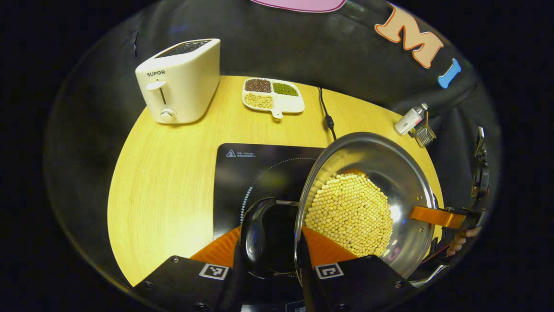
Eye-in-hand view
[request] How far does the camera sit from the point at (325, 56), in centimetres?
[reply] 36.3
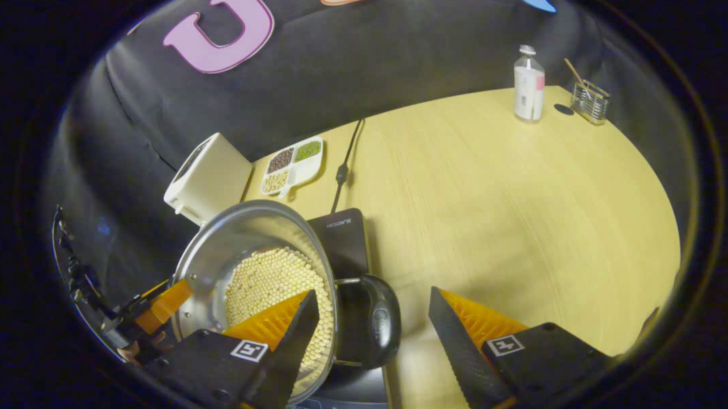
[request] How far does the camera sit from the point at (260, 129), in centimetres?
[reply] 49.2
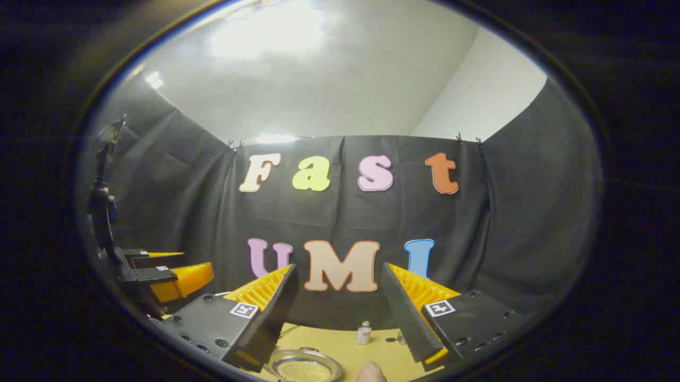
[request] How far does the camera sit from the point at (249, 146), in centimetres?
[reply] 114.7
